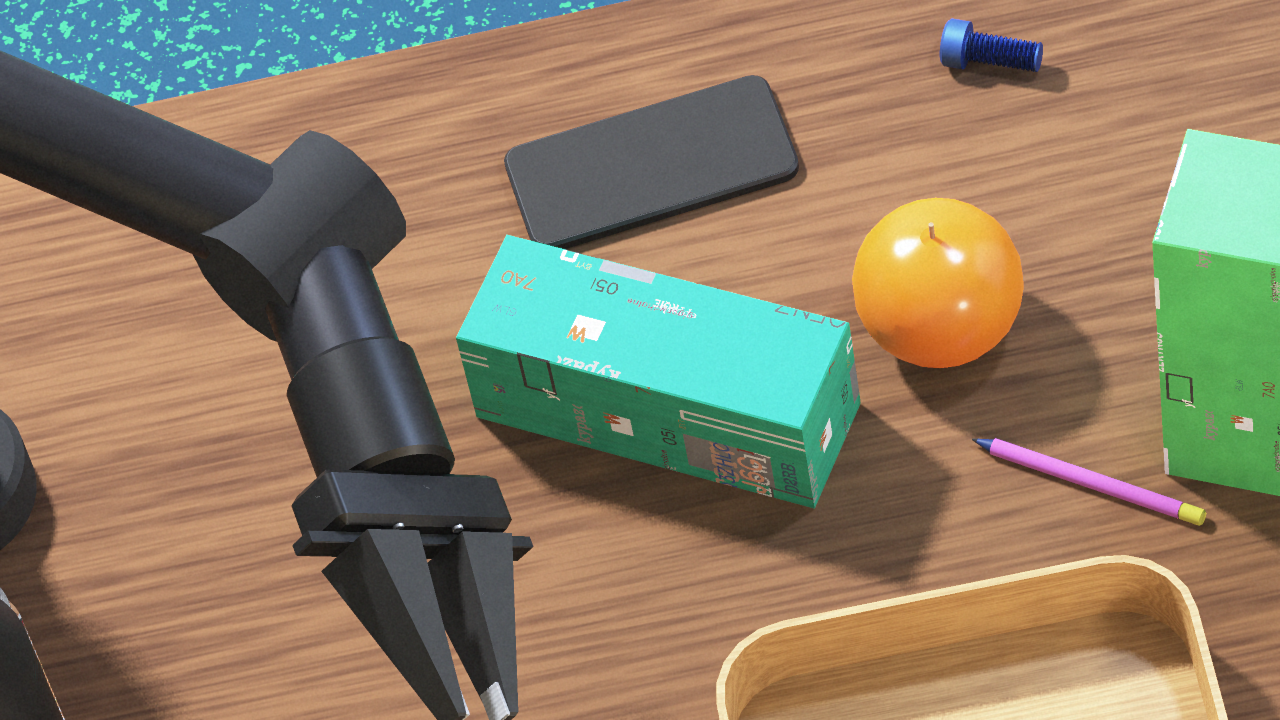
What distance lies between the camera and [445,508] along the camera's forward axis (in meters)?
2.125

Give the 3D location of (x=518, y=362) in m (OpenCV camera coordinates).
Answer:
(-0.059, 0.001, 2.356)

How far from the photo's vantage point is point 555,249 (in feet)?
7.814

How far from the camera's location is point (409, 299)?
8.080 ft

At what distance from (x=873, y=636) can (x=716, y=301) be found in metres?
0.185

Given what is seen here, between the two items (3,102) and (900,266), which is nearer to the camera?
(3,102)

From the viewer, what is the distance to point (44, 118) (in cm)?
215.7

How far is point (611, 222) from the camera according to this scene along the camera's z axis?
2465mm

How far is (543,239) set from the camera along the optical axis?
2464mm

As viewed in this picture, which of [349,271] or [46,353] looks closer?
[349,271]

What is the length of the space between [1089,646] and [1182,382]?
13.2cm

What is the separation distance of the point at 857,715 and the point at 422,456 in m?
0.289

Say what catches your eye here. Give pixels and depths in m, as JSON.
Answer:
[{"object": "box", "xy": [660, 370], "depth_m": 2.333}, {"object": "pen", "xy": [1093, 480], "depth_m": 2.344}]

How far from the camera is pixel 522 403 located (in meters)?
2.387

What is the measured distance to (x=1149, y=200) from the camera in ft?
8.016

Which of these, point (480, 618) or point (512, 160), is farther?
point (512, 160)

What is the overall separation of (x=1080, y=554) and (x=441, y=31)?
1393 mm

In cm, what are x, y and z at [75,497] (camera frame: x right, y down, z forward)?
(-28.0, 6.8, 241.8)
